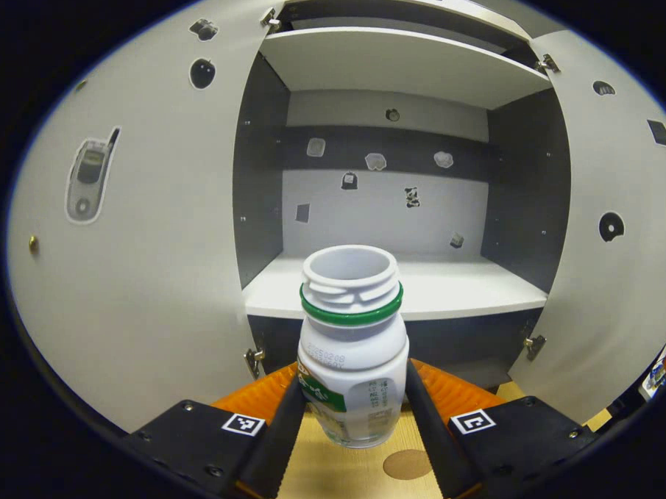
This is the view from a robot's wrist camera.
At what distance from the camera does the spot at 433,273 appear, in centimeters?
Approx. 39.8 centimeters.
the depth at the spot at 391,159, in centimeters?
Approx. 47.7 centimeters.
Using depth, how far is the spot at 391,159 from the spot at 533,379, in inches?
Approx. 22.8 inches.
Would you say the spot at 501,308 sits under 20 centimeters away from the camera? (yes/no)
No.
